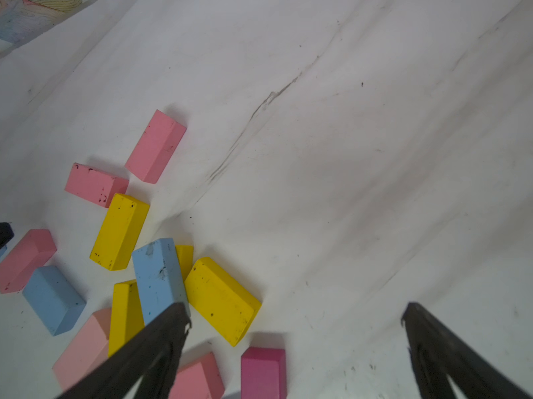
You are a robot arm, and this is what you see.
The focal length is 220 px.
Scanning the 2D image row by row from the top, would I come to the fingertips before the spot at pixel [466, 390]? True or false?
True.
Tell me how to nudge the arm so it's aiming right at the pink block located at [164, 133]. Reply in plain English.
It needs 0.121 metres left and 0.040 metres up.
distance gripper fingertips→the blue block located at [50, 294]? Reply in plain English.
The gap is 0.260 metres.
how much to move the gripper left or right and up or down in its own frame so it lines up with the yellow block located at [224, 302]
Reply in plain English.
Shift 0.053 metres left and 0.057 metres down.
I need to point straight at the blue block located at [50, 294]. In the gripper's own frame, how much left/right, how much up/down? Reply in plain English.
Go 0.230 metres left and 0.088 metres down.
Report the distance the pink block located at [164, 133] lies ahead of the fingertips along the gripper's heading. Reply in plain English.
Still 0.144 metres.
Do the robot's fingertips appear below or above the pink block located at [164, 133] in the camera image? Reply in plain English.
In the camera image, the robot's fingertips are below the pink block located at [164, 133].
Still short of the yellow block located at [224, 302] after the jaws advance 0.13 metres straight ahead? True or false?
false
